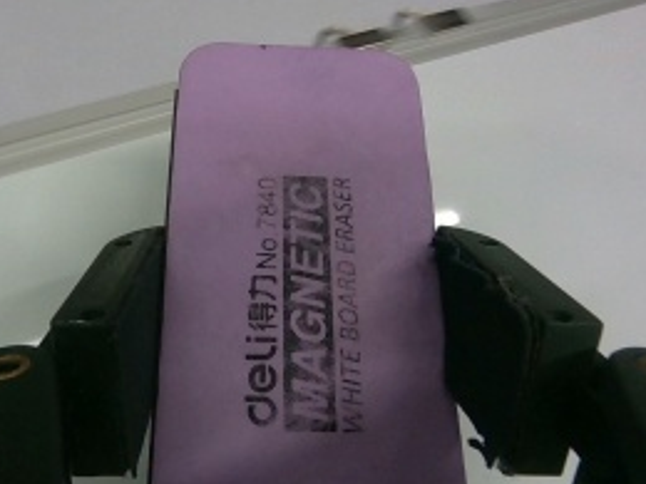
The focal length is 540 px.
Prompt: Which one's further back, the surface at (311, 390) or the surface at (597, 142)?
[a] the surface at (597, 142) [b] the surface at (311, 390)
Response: a

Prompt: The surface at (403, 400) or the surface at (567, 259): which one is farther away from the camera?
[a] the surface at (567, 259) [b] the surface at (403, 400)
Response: a

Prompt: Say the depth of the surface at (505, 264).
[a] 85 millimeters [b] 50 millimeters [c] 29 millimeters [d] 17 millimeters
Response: a

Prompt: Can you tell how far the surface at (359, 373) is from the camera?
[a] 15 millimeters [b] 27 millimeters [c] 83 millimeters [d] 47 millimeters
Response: c

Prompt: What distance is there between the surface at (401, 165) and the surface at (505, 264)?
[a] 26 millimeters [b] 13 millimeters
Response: a

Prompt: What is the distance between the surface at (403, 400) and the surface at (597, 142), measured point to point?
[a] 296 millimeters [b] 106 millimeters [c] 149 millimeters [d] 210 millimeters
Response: c

